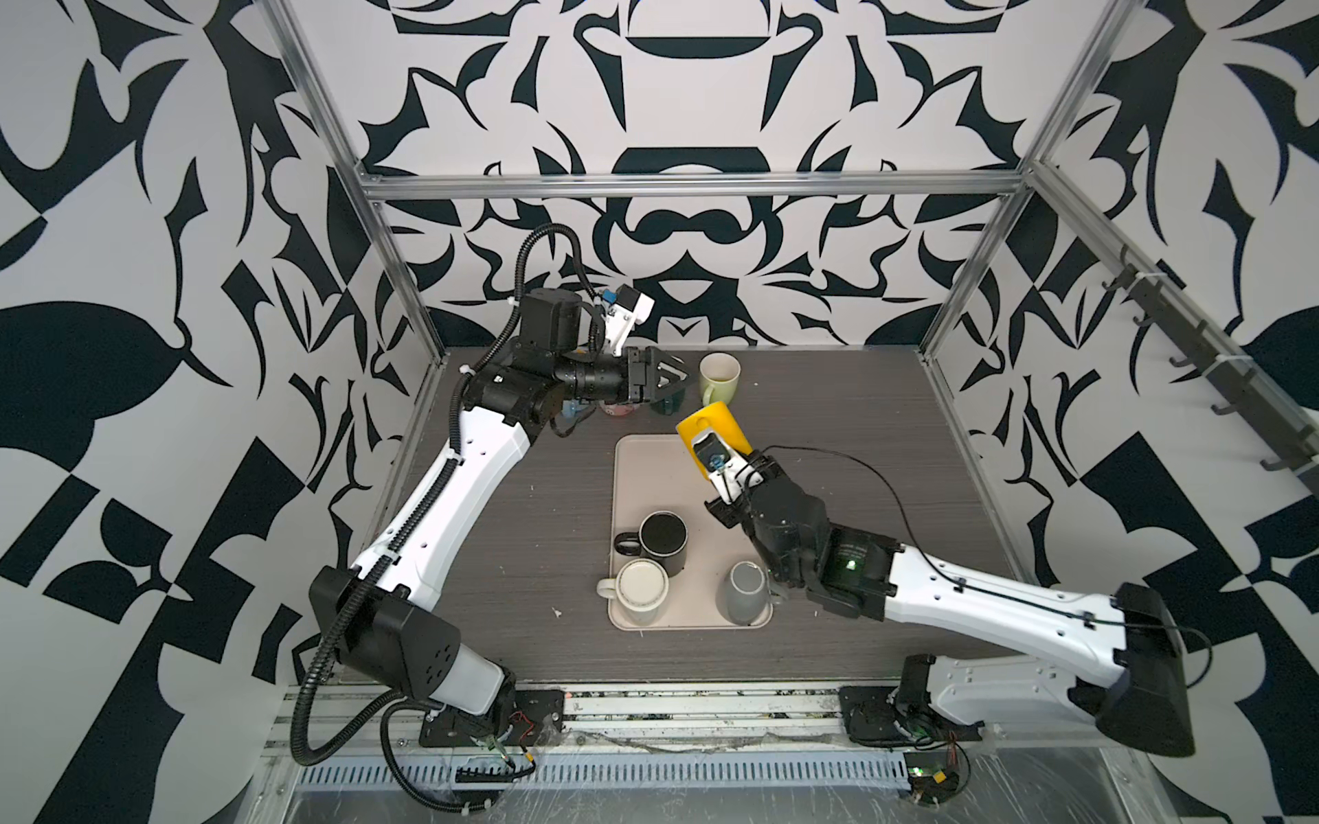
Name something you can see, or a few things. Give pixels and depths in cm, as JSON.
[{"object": "black mug", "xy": [659, 536], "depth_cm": 84.2}, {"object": "black hook rail", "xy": [1246, 392], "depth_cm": 55.8}, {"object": "aluminium frame", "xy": [369, 187], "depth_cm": 94.9}, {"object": "white cream mug", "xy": [641, 586], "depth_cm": 80.3}]
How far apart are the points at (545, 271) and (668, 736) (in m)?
0.892
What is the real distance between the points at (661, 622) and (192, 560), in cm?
62.1
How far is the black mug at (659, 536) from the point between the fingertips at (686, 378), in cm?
29.7
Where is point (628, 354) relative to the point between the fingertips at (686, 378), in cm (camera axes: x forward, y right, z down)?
-8.2, -7.1, -2.4
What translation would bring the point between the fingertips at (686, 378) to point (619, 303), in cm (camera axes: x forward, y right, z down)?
-4.6, -8.5, -9.0
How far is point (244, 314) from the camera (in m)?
0.703
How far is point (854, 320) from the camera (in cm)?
122.1
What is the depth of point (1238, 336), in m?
0.612
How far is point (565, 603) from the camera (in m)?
0.865
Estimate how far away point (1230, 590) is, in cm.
61.1
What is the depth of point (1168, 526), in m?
0.697
